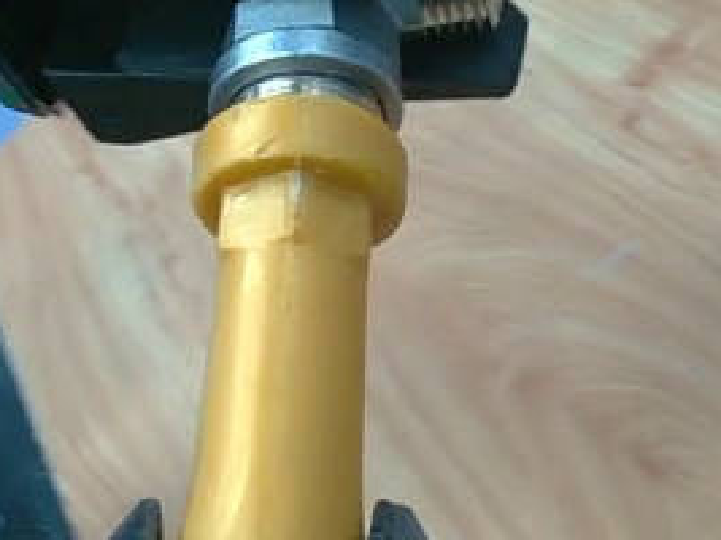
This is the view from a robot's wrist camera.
Compare the depth of the silver fitting at (314,36) and the point at (627,193). Which is farther?
the point at (627,193)
Depth estimate for the spout at (282,419), please.
12.7cm
Checking: how far is the silver fitting at (314,36) from the spout at (282,419)?
5.0cm
What's the depth of the point at (147,390) in this frame?
46.6cm
